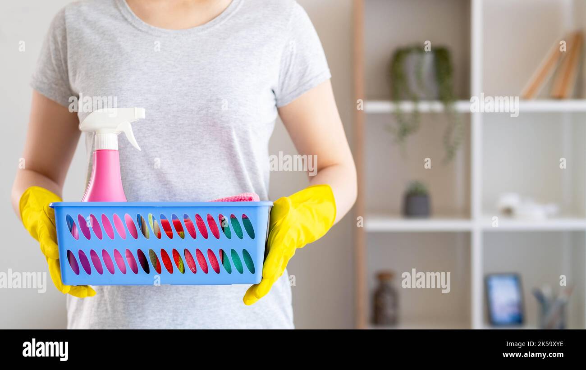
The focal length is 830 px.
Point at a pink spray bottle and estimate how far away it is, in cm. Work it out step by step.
Position in the image: (109, 164)
Edge pixels: (108, 268), (111, 109)
Apparent size = sqrt((111 - 108)**2 + (268 - 109)**2) = 159 px
Real size ~ 21.4 cm
Distance = focal length * real size / apparent size = 830 * 21.4 / 159 = 111.7 cm
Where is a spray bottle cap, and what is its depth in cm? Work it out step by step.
Position in the image: (112, 125)
Edge pixels: (79, 129), (144, 117)
Apparent size = sqrt((144 - 79)**2 + (129 - 117)**2) = 66 px
Real size ~ 8.9 cm
Distance = focal length * real size / apparent size = 830 * 8.9 / 66 = 111.9 cm
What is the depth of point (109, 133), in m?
1.125
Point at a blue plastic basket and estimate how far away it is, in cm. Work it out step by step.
Position in the image: (161, 242)
Edge pixels: (57, 242), (265, 242)
Apparent size = 265 - 57 = 208 px
Real size ~ 25.9 cm
Distance = focal length * real size / apparent size = 830 * 25.9 / 208 = 103.4 cm
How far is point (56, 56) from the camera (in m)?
1.347
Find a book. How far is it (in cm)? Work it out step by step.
Position in the image: (568, 69)
Edge pixels: (559, 98), (580, 31)
Apparent size = sqrt((580 - 559)**2 + (98 - 31)**2) = 70 px
Real size ~ 21.3 cm
Distance = focal length * real size / apparent size = 830 * 21.3 / 70 = 252.6 cm
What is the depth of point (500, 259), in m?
2.741
